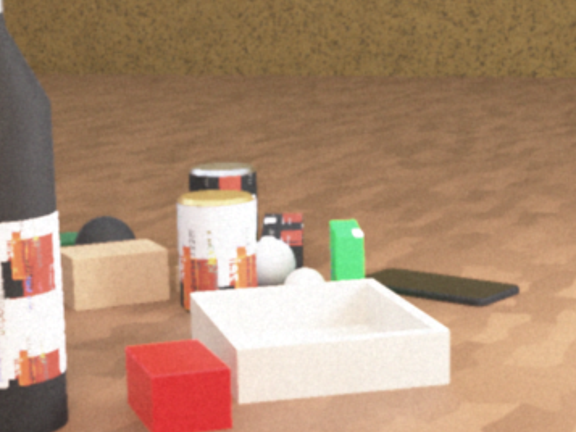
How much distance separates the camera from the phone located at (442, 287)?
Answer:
~1.38 m
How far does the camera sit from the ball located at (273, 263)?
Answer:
~1.41 m
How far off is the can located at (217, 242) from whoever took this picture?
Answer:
~1.31 m
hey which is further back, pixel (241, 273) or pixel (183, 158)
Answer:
pixel (183, 158)
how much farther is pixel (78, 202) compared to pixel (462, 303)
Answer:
~0.67 m
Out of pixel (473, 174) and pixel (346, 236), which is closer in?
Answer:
pixel (346, 236)
